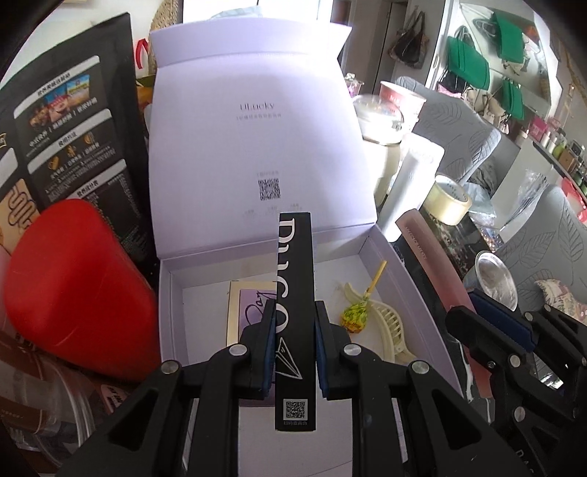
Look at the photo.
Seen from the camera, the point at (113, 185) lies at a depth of 14.2 centimeters.
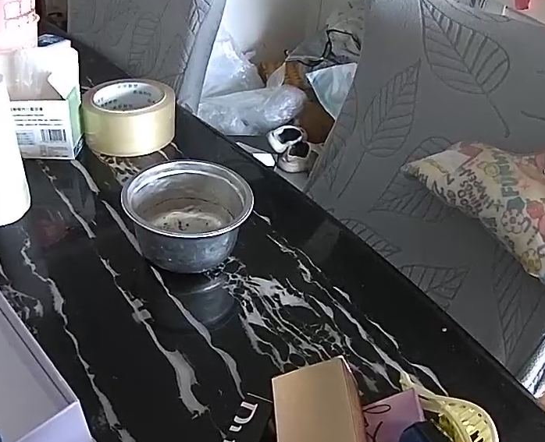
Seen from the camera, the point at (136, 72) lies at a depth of 71.2 centimeters.
